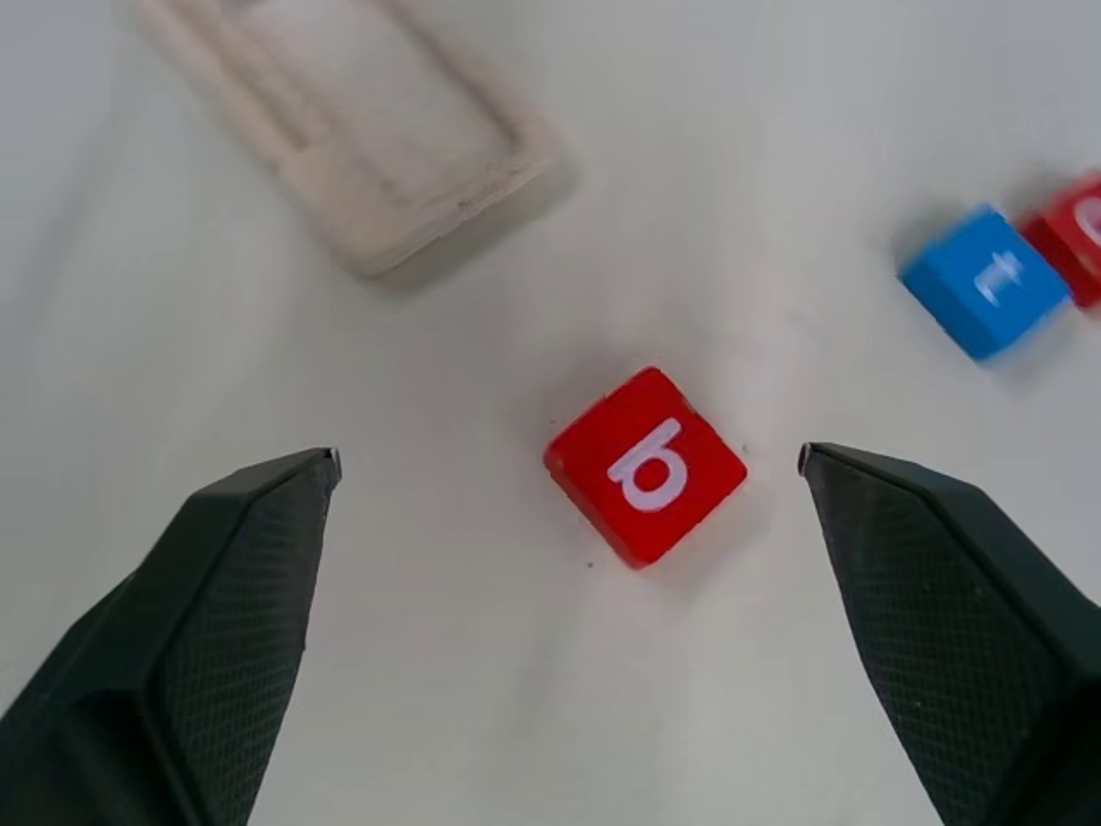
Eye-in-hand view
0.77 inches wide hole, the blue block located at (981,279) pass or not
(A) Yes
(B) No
(B) No
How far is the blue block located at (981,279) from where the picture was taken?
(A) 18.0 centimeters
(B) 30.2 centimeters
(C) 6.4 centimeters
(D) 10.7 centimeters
(A) 18.0 centimeters
